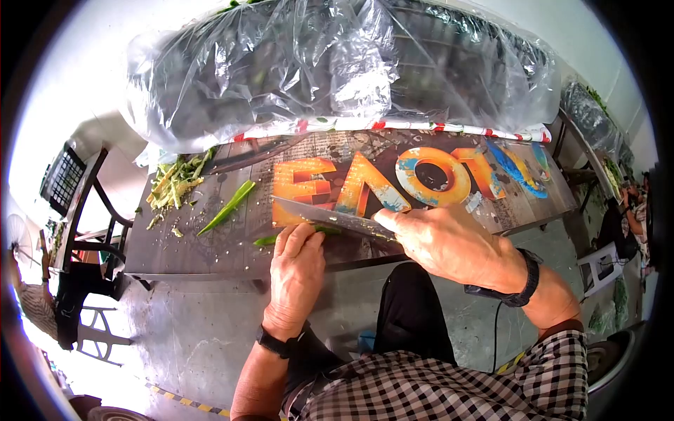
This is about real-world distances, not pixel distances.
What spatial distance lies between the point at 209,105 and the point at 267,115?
0.600 feet

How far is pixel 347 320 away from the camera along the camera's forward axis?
0.921m

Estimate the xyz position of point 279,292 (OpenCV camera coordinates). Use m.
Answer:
(-0.071, 0.095, 0.255)

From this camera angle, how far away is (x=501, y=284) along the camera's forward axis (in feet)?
0.510

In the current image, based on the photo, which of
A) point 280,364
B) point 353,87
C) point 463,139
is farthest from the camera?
point 463,139

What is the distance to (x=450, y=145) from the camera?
0.404 metres

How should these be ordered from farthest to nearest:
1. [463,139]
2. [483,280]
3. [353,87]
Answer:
[463,139], [353,87], [483,280]

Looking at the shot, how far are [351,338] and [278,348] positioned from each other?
75.1 cm

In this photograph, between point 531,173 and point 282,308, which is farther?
point 531,173

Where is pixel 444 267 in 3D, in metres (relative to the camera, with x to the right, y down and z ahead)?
(0.100, 0.047, 0.177)

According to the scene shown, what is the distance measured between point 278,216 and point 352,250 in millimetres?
129

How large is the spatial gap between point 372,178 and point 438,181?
0.401ft

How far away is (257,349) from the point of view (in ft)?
0.795

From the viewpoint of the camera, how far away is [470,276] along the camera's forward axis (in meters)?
0.168

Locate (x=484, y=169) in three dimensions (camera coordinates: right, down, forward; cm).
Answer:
(31.5, -10.0, 37.1)

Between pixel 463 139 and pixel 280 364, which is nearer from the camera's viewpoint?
pixel 280 364

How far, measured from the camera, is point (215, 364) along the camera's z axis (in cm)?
81.1

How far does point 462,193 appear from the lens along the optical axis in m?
0.345

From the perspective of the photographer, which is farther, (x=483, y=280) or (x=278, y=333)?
(x=278, y=333)

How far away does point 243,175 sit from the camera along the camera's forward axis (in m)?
0.384

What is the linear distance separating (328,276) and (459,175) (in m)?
0.706

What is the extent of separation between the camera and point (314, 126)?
0.403 meters

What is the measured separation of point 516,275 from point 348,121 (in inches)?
15.14
